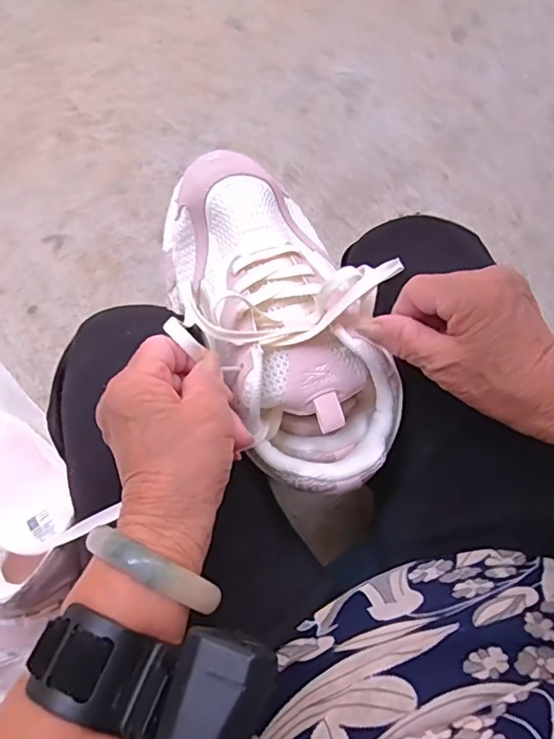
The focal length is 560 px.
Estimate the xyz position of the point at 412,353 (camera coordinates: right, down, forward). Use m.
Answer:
(0.073, -0.009, 0.301)

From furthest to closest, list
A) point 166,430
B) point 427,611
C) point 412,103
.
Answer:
point 412,103 → point 427,611 → point 166,430

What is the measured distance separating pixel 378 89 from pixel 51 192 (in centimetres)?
55.1

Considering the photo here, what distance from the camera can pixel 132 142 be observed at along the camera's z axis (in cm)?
89.3

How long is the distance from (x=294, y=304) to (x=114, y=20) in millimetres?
863

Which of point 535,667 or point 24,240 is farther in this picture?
point 24,240

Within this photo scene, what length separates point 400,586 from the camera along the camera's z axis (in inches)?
12.78

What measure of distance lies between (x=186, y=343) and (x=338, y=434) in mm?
128

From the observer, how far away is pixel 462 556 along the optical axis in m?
0.337

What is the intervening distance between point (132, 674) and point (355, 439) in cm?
20.4

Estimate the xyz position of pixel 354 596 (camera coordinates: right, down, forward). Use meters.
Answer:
(0.046, 0.134, 0.329)

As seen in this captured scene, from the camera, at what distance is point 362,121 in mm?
904

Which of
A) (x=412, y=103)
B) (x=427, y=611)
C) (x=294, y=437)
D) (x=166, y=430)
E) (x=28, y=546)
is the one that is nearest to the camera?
(x=166, y=430)

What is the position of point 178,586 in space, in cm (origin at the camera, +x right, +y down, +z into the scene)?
(-4.2, 9.2, 23.5)

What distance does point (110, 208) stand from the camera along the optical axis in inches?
34.50

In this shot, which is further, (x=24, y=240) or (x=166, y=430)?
(x=24, y=240)

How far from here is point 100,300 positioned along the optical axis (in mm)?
801

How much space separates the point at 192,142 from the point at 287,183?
0.172 m

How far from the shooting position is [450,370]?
0.289m

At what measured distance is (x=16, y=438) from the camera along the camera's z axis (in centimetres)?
45.2

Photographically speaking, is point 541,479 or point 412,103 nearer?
point 541,479

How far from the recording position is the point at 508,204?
2.857 feet

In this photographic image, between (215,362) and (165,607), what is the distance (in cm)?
13.2
